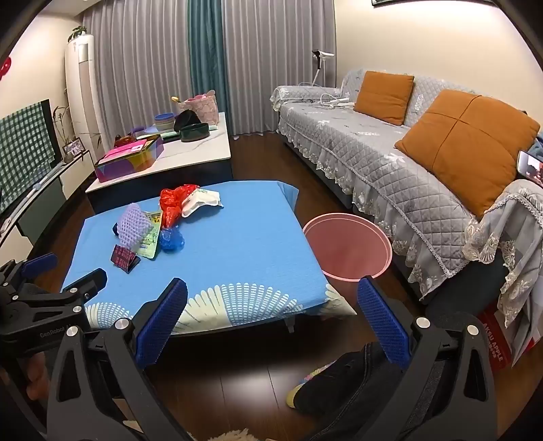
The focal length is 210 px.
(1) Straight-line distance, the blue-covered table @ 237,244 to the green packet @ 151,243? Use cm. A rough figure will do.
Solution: Looks like 22 cm.
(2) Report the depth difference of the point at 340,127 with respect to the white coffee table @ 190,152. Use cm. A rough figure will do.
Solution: The gap is 23 cm.
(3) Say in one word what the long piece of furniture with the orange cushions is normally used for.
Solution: Sitting
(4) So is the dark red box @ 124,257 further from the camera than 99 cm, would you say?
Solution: No.
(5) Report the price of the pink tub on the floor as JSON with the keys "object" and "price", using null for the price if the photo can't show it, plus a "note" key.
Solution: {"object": "pink tub", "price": null, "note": "The photo doesn't show what it cost."}
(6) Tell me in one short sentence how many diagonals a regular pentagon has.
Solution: A regular pentagon has five diagonals.
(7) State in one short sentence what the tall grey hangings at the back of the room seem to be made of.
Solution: They seem to be made of fabric.
